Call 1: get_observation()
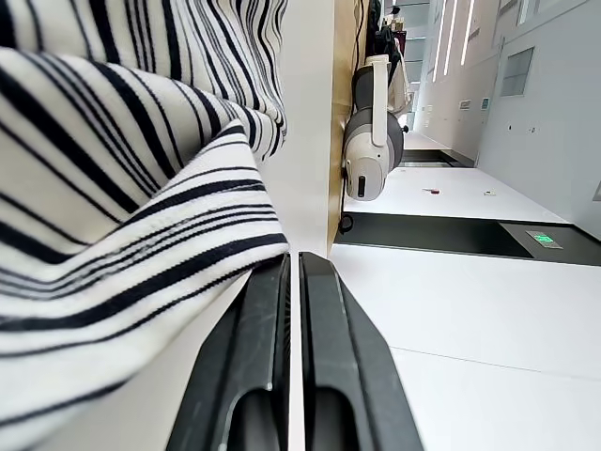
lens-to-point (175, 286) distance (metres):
0.070
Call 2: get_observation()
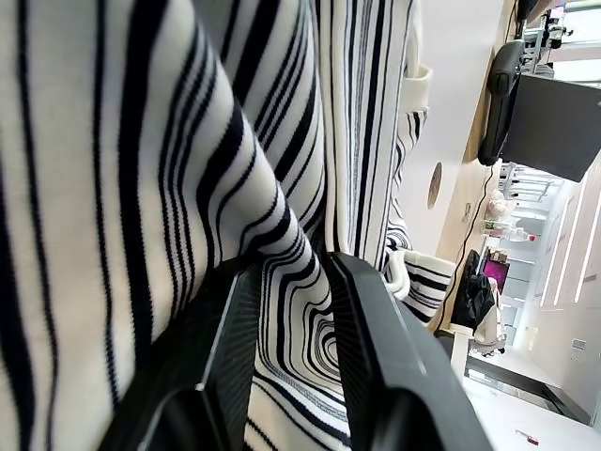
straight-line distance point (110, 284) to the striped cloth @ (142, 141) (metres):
0.031
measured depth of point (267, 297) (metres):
0.104
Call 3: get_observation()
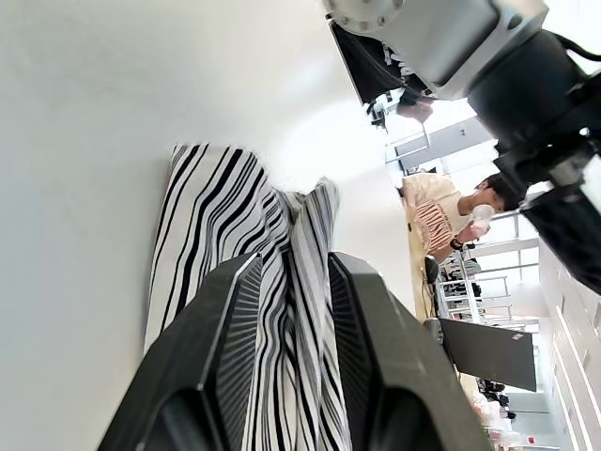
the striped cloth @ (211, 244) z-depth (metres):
0.166
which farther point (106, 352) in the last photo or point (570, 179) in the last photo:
point (570, 179) in the last photo
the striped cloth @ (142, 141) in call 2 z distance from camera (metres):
0.057
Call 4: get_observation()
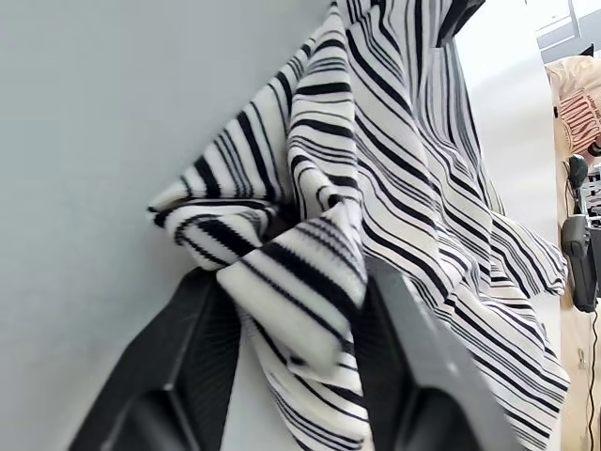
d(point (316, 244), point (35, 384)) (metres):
0.078
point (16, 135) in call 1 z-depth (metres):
0.063
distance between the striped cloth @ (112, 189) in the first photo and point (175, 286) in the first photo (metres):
0.032
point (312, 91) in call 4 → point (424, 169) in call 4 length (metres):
0.064
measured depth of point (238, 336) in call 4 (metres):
0.077
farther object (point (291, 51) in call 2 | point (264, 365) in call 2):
point (264, 365) in call 2
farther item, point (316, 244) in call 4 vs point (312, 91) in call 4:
point (312, 91) in call 4
